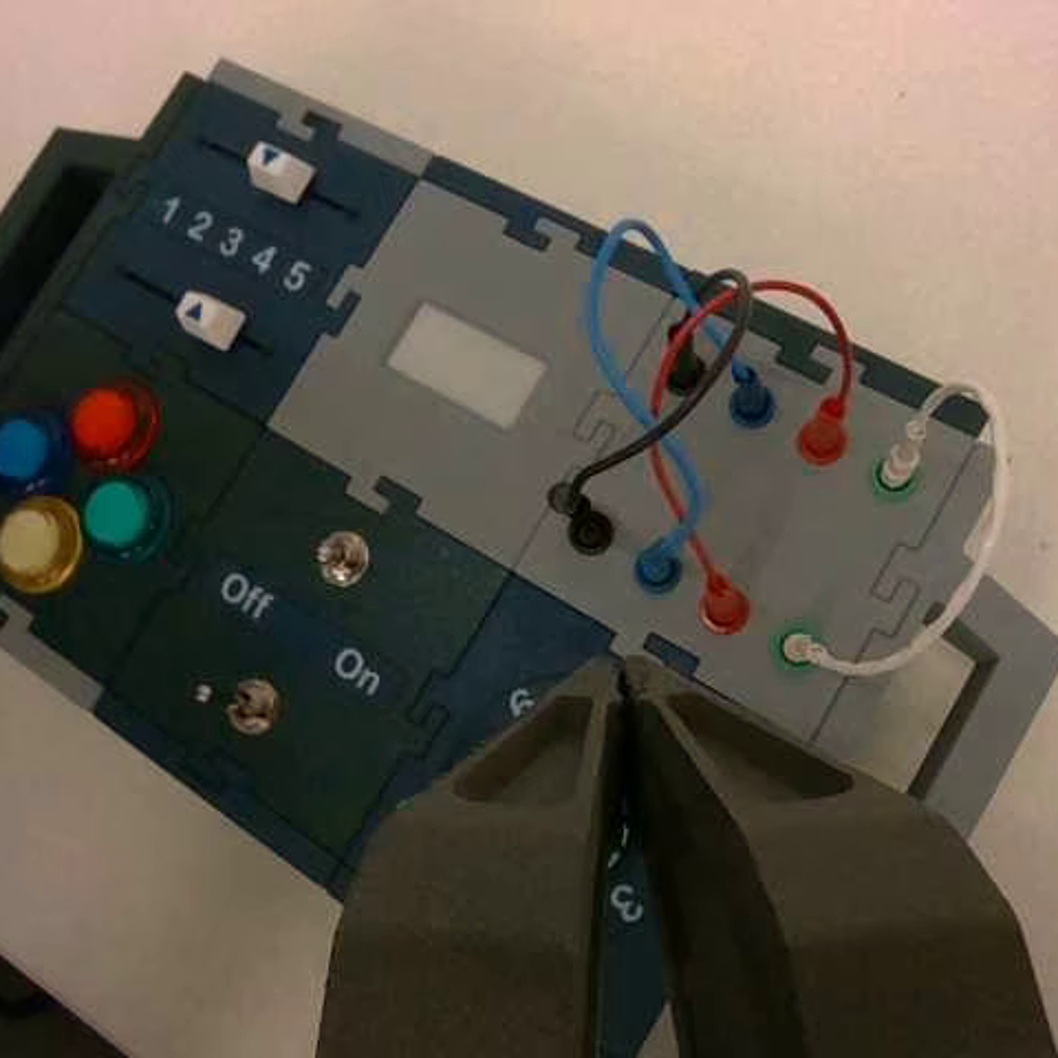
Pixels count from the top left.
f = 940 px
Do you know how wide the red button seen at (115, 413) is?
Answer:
approximately 2.9 cm
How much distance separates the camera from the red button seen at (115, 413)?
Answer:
approximately 31.2 cm
